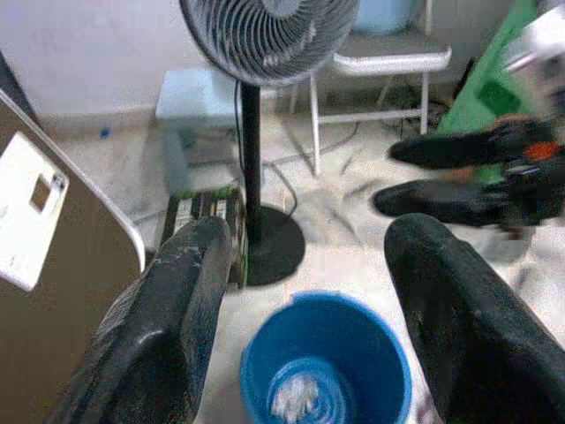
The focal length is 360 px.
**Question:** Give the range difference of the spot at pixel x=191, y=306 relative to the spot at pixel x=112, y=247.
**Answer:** -24.2 cm

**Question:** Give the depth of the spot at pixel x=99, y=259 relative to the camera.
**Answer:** 27.9 cm

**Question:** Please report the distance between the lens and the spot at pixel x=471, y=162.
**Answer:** 24.6 cm

